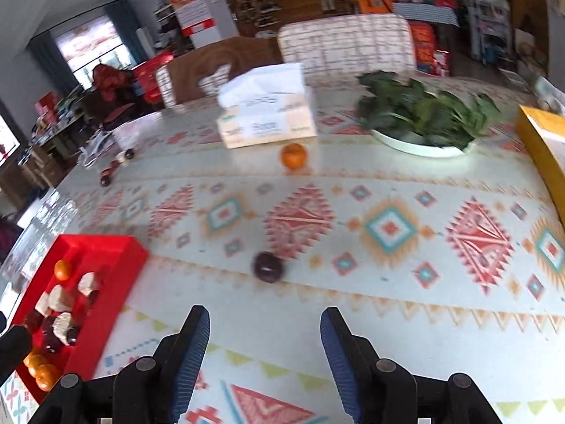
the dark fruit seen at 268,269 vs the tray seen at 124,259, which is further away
I think the tray.

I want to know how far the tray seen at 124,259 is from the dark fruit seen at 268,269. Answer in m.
Approximately 0.168 metres.

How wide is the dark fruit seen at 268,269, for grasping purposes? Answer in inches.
About 1.0 inches across.

